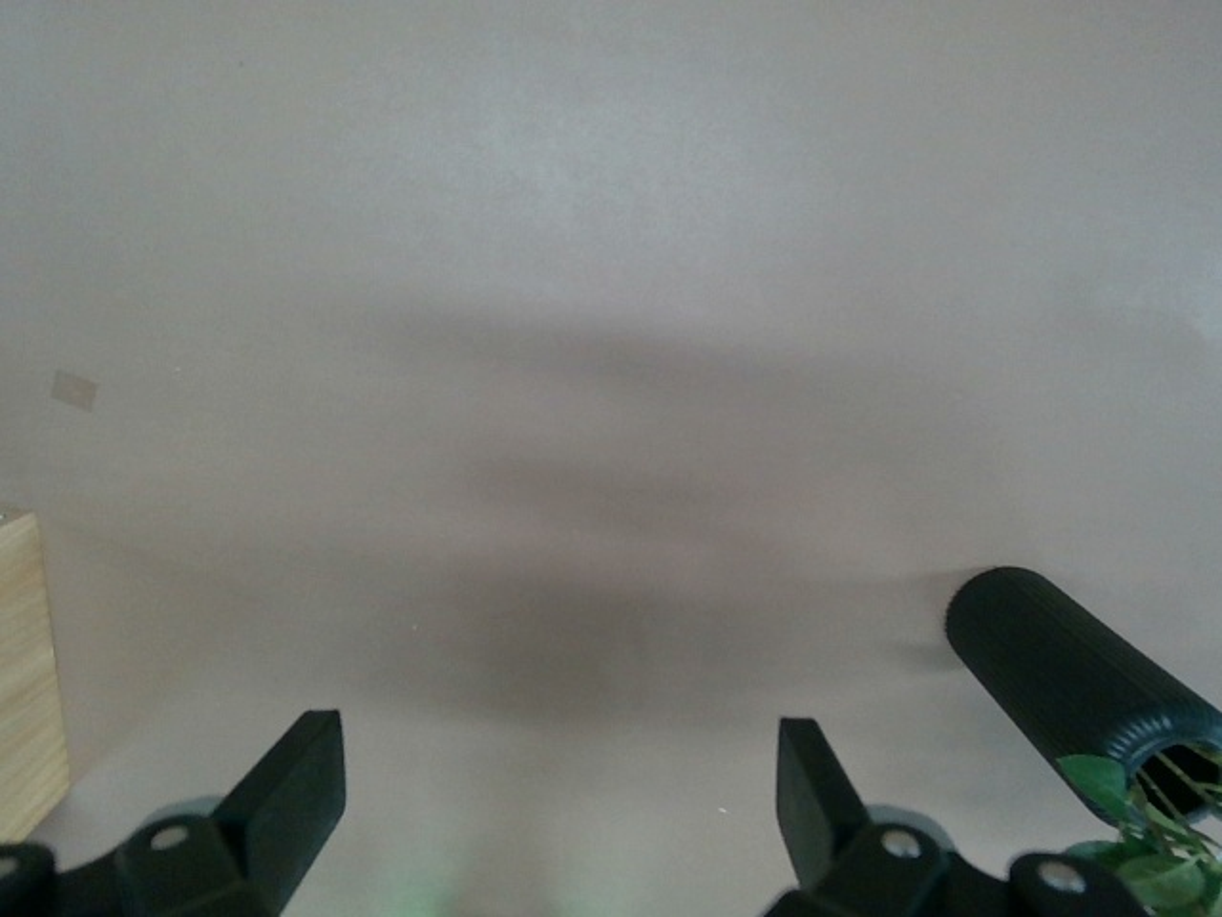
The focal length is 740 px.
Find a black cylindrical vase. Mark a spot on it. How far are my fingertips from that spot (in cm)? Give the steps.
Where the fingertips would meet: at (567, 730), depth ~ 16.4 cm
Black cylindrical vase: at (1072, 682), depth ~ 46.5 cm
Forward = object depth - fingertip depth = 46.5 - 16.4 = 30.1 cm
Right of the fingertips ~ 30.1 cm
Down from the fingertips ~ 8.1 cm
Total distance = sqrt(forward**2 + right**2 + down**2) = sqrt(30.1**2 + 30.1**2 + 8.1**2) = 43.3 cm
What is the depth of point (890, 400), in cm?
55.0
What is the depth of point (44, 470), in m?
0.545
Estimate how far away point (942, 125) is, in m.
0.495
